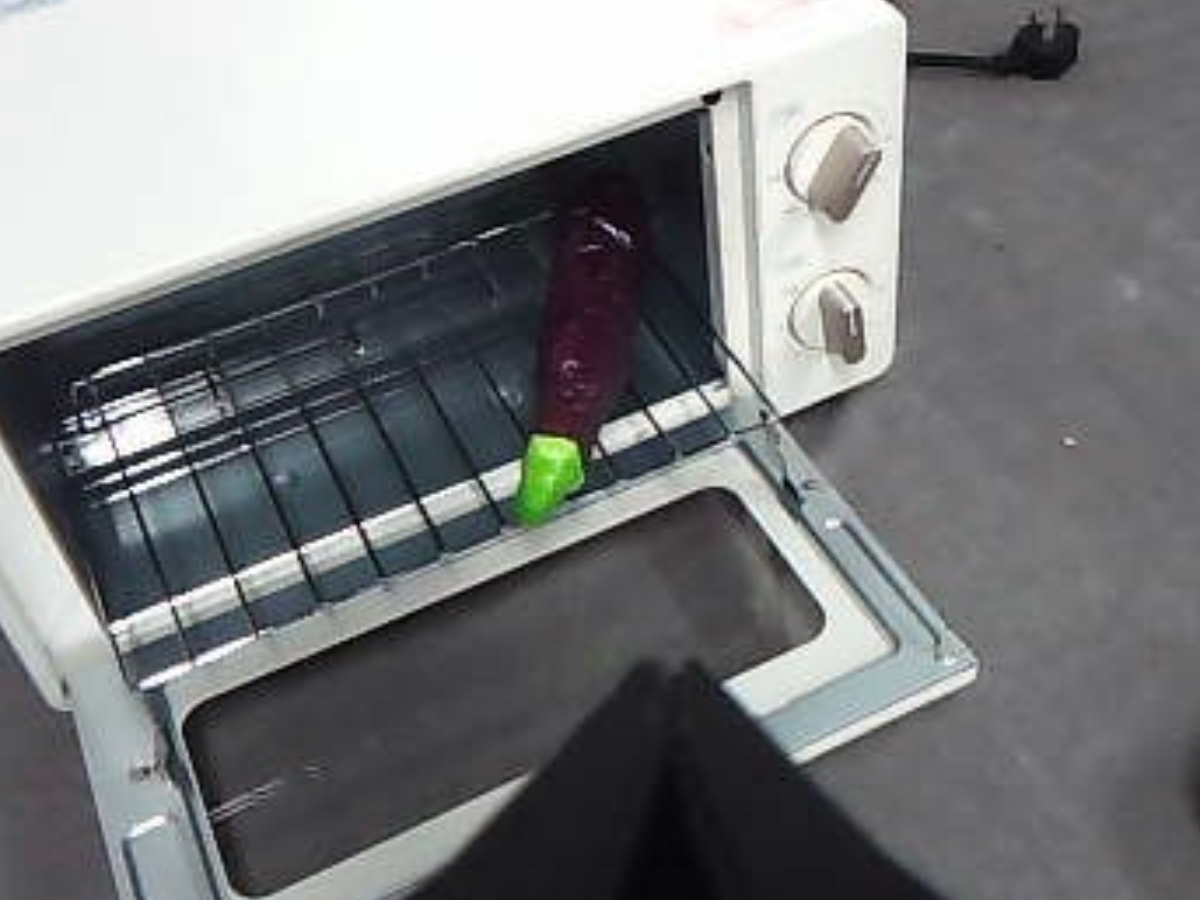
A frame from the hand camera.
How wide does the eggplant measure in cm? Leave out the unit.

3.5

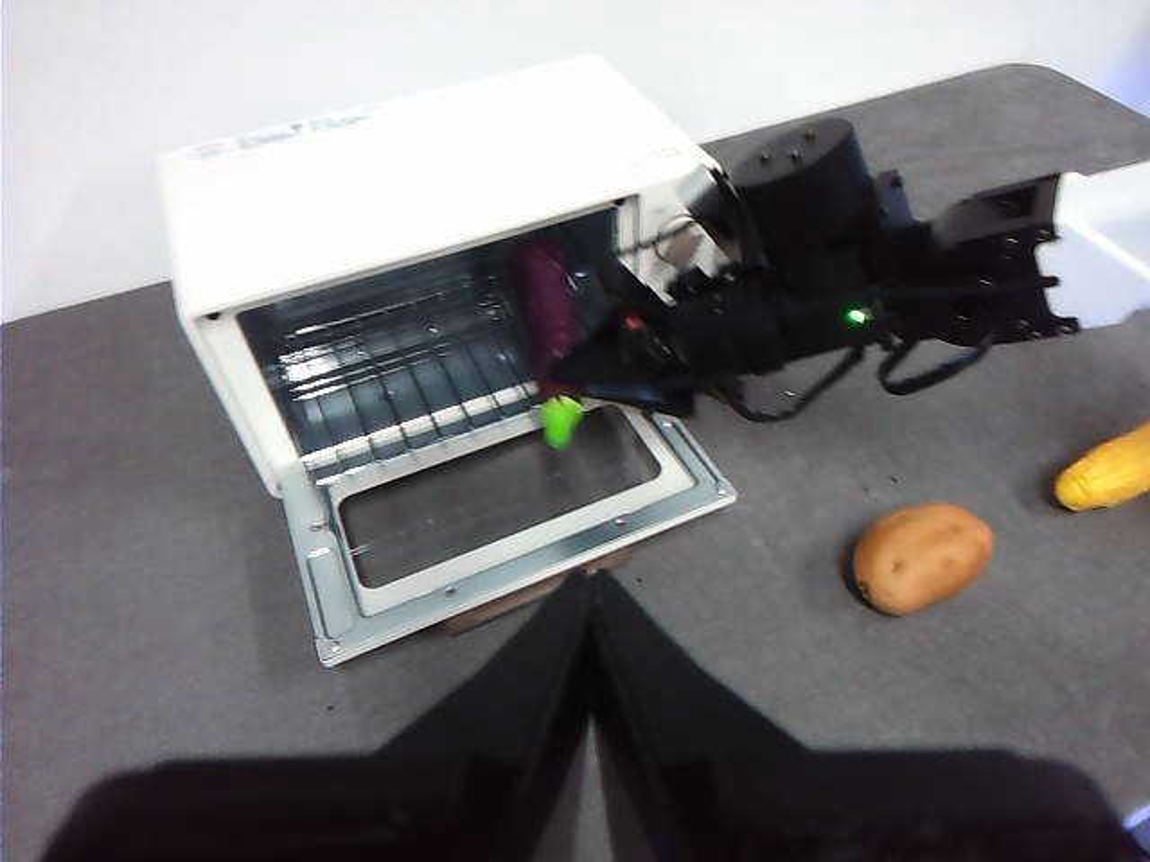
How wide does the potato measure in cm? Leave out the unit.

6.0

